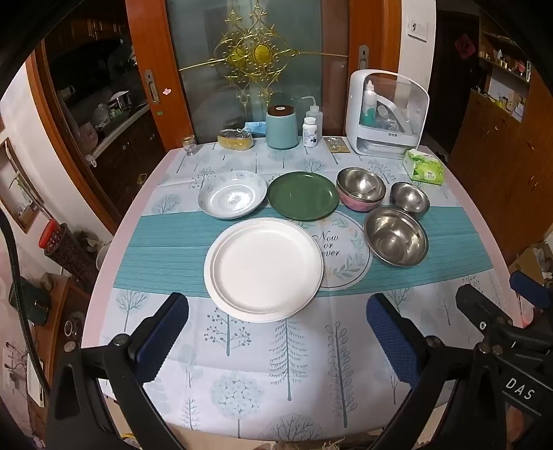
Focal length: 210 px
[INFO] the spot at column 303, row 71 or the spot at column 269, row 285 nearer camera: The spot at column 269, row 285
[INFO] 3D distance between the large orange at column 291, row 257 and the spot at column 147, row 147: Not visible
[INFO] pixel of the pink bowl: column 359, row 205
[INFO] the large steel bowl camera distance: 42.2 centimeters
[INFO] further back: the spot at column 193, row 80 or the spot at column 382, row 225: The spot at column 193, row 80
